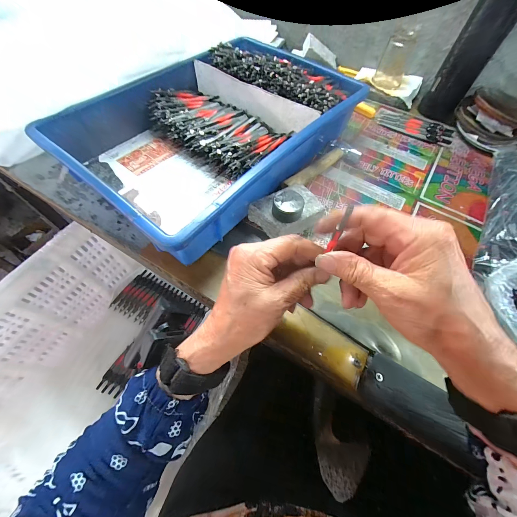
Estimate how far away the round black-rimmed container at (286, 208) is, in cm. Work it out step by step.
Opposite edges: (288, 188), (288, 223)
Real size ≈ 4.4 cm
Size in pixels = 223 - 188 = 35 px
Focal length ≈ 240 px
Depth = focal length · real size / size in pixels = 240 · 4.4 / 35 = 30.2 cm
